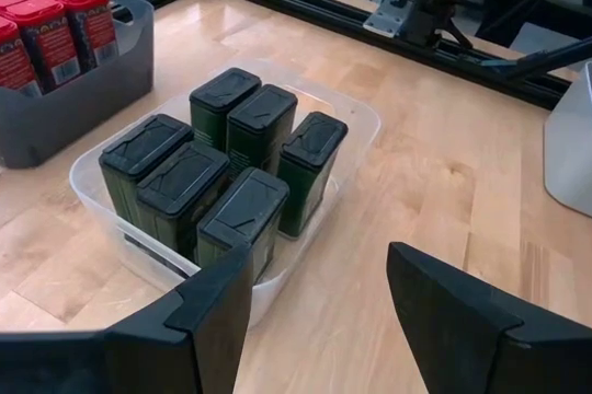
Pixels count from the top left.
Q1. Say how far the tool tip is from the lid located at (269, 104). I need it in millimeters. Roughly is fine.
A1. 175 mm, roughly.

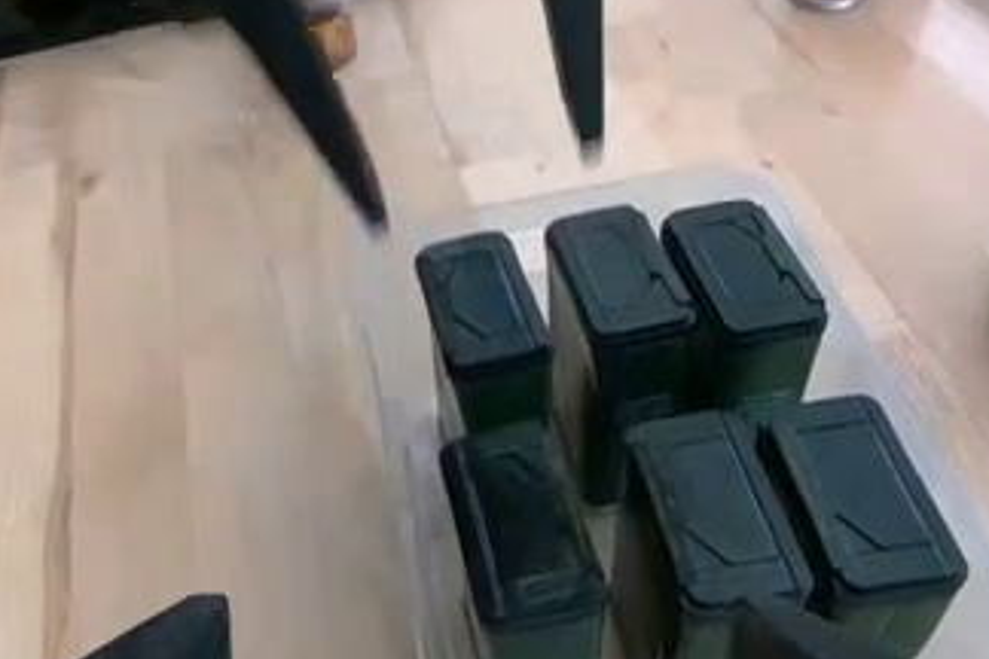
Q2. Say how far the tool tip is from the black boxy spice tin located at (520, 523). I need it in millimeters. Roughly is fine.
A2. 133 mm, roughly.

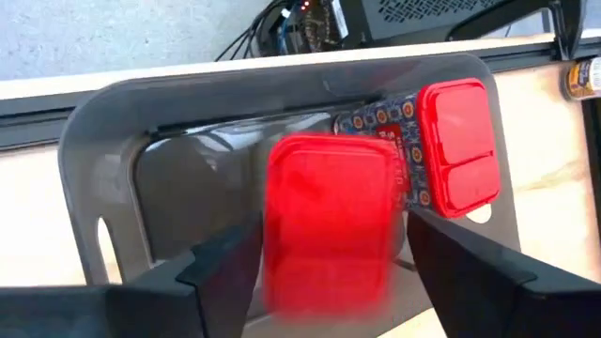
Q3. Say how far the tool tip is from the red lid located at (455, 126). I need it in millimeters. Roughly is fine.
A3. 79 mm, roughly.

